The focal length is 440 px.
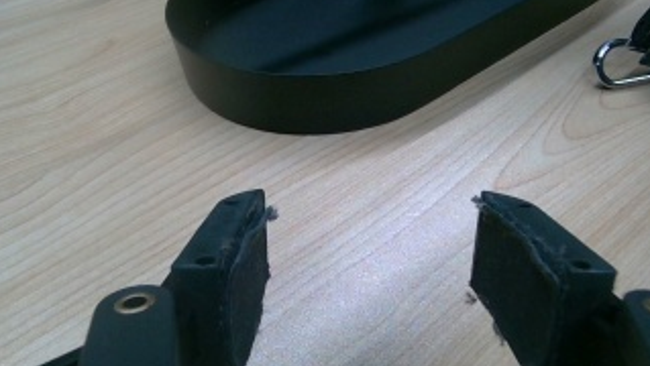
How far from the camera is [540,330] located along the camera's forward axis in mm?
74

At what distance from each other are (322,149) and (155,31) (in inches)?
5.98

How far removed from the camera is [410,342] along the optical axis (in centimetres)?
13.1

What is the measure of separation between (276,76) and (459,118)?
0.084 m

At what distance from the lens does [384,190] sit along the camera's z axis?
0.568 feet

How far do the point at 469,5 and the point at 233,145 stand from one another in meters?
0.171

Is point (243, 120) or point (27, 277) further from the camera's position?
point (243, 120)

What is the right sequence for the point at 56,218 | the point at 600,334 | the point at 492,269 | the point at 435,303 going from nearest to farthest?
the point at 600,334 < the point at 492,269 < the point at 435,303 < the point at 56,218

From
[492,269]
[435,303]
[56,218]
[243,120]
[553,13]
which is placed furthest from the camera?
[553,13]

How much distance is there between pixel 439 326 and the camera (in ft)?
0.440

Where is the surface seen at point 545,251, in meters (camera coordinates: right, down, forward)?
(0.038, 0.012, 0.075)

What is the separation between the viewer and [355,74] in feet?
0.581

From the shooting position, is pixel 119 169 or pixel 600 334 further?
pixel 119 169

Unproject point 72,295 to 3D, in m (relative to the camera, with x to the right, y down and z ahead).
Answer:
(-0.086, 0.039, 0.150)

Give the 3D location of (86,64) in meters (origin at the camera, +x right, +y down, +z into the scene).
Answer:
(-0.134, -0.067, 0.252)

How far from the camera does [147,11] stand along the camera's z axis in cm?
29.2

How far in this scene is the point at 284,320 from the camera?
0.139 metres

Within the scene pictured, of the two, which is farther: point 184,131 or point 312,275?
point 184,131

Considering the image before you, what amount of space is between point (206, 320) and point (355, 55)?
7.44 inches

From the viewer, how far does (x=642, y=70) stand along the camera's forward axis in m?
0.214

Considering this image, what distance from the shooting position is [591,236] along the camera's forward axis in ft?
0.497

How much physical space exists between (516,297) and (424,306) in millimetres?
59

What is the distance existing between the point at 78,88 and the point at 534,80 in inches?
9.16
